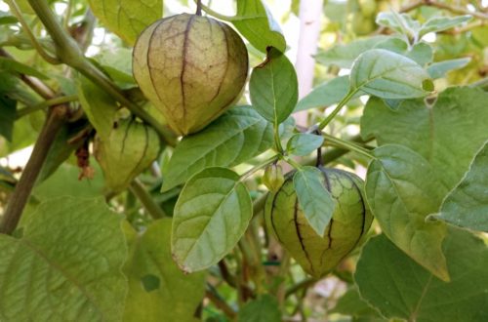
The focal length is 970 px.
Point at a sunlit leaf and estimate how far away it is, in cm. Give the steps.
Location: (209, 219)
Edge pixels: (185, 270), (230, 171)
Size in pixels = √((230 - 185)² + (270 - 171)²) = 109 px
Physical size ≈ 3.8 cm
Distance from the camera = focal length × physical size / size in pixels = 970 × 3.8 / 109 = 33.8 cm
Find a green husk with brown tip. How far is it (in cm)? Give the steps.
Location: (190, 69)
Edge pixels: (165, 19), (215, 118)
Size in pixels = √((215 - 165)² + (118 - 19)²) = 111 px
Physical size ≈ 4.2 cm
Distance from the camera = focal length × physical size / size in pixels = 970 × 4.2 / 111 = 36.7 cm
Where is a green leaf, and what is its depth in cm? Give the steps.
Location: (408, 204)
Edge pixels: (385, 145), (443, 279)
Size in pixels = √((443 - 385)² + (279 - 145)²) = 146 px
Physical size ≈ 5.3 cm
Distance from the camera = focal length × physical size / size in pixels = 970 × 5.3 / 146 = 35.2 cm
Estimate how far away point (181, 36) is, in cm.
35.8
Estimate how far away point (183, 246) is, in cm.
33.6
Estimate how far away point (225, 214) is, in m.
0.340
